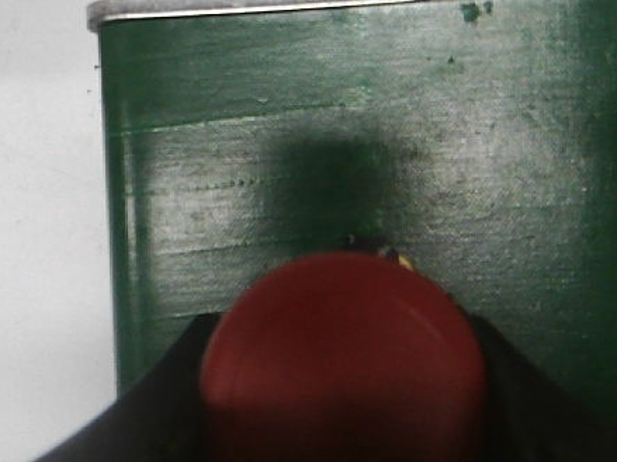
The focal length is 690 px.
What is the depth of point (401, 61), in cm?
16.3
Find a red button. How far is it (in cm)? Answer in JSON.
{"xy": [342, 379], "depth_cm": 9.3}
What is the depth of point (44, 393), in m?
0.237
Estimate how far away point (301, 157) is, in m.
0.164
